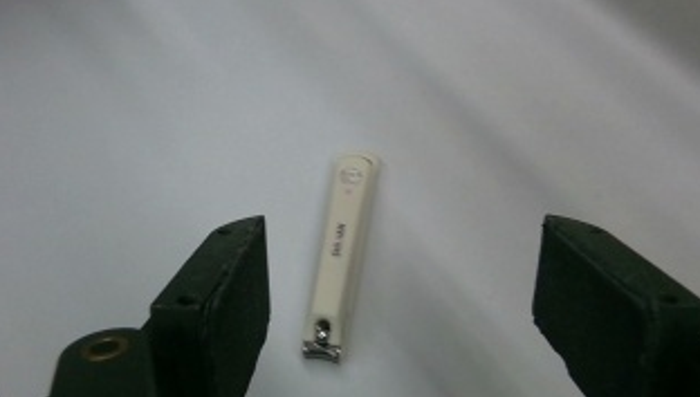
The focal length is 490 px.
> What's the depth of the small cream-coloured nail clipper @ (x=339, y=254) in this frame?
16 cm
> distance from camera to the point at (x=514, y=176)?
17 cm
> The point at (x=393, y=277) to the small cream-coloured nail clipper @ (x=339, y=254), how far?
2 cm
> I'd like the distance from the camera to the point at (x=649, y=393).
7 cm
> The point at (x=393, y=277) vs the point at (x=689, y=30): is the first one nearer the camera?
yes
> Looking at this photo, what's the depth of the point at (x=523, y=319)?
15 cm
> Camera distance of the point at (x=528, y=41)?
20 cm
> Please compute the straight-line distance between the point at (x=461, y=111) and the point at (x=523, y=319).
8 cm
